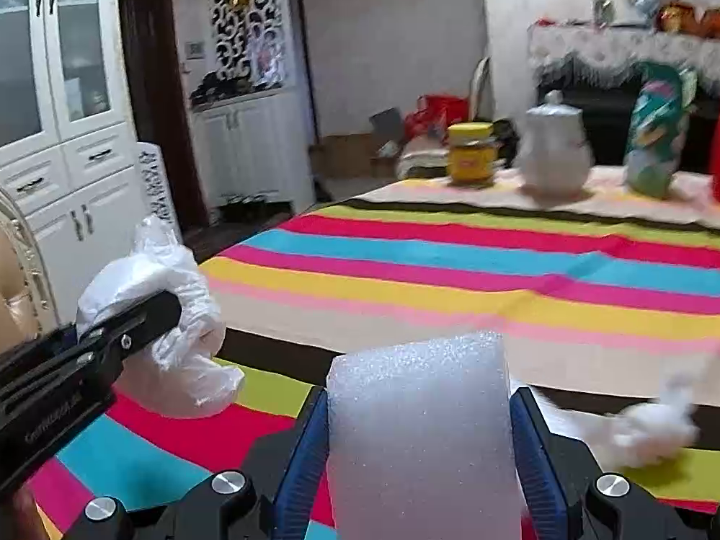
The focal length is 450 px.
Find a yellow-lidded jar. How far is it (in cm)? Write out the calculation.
Pixel: (473, 152)
Edges: (448, 154), (497, 153)
Apparent size = sqrt((497 - 448)**2 + (154 - 153)**2) = 49 px
Real size ~ 9.0 cm
Depth = focal length * real size / apparent size = 450 * 9.0 / 49 = 82.7 cm
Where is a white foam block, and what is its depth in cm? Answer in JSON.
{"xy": [424, 448], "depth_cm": 10.9}
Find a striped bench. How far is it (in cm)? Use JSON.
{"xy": [632, 275], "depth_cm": 45.1}
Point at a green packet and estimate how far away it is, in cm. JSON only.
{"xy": [654, 131], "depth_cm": 64.2}
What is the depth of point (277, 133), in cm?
303.7
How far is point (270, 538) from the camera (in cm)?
6.8
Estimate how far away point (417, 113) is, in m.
3.44
